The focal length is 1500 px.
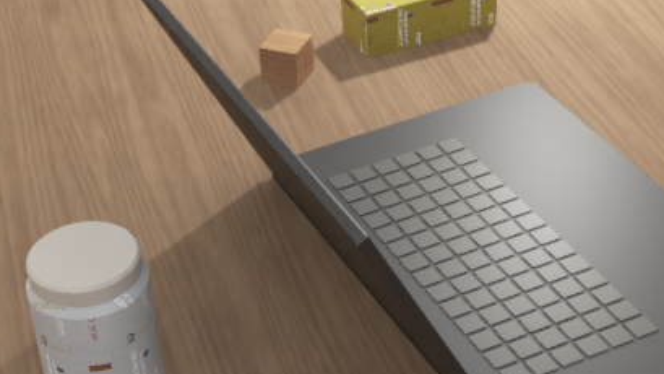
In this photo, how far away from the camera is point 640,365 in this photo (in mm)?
961

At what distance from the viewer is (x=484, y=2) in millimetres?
1331

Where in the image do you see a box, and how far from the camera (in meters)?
(419, 7), 1.305 meters

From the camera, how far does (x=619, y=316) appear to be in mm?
999

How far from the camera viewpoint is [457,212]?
1.102 metres
